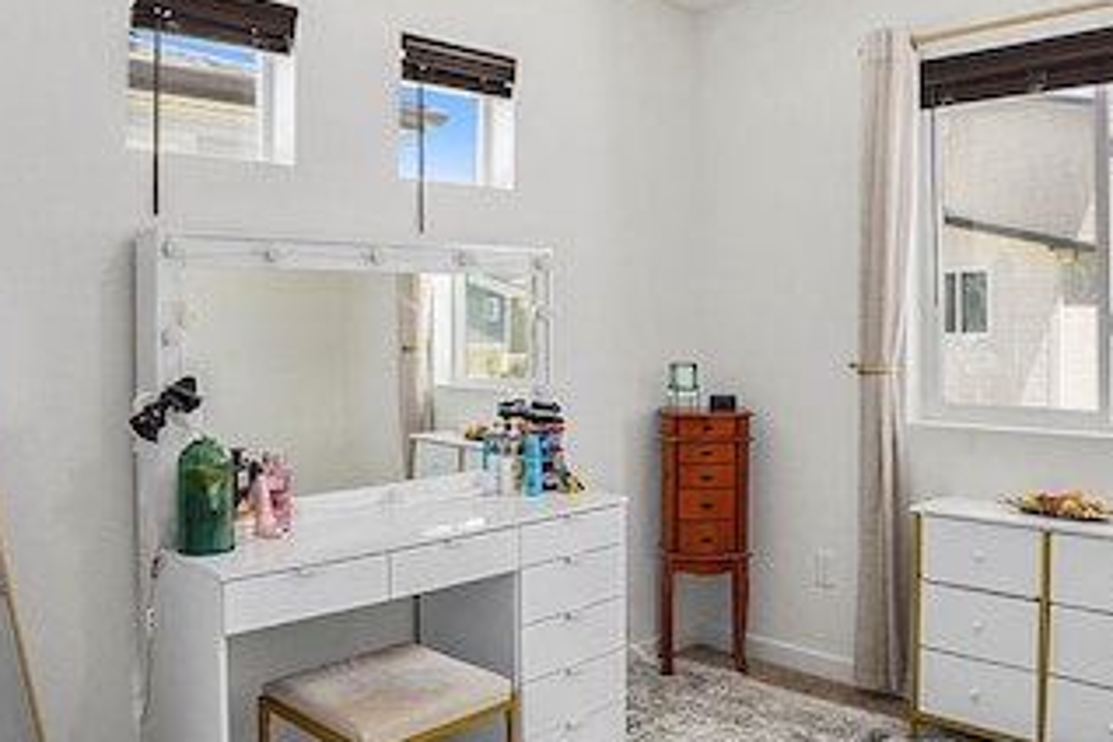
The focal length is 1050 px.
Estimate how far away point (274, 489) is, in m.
2.85
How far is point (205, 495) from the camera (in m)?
2.60
